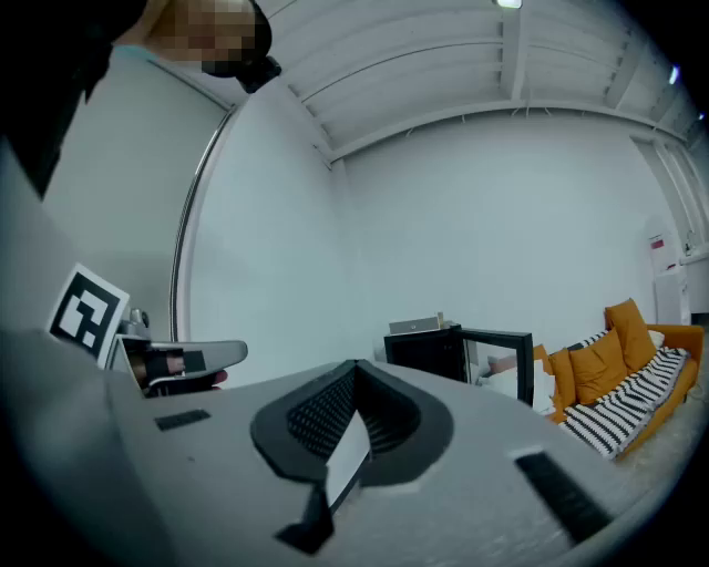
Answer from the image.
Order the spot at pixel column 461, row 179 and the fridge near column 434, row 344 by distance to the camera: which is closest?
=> the fridge near column 434, row 344
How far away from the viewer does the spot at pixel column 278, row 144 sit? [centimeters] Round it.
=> roughly 88 cm
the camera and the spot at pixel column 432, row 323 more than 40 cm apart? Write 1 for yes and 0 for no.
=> 1
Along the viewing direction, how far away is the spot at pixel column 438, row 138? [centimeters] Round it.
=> roughly 117 cm
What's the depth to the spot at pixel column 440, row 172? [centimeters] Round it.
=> roughly 115 cm
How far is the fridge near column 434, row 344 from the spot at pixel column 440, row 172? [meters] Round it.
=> roughly 1.30 m
